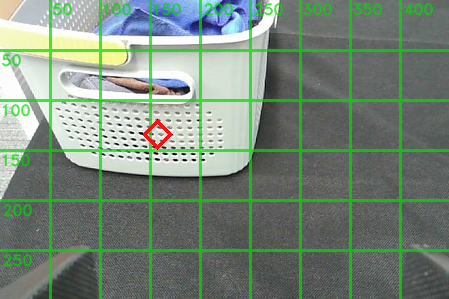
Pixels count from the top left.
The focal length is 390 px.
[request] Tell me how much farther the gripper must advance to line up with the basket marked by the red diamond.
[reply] 288 mm.
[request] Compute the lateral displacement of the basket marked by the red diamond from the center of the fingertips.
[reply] Left: 91 mm.
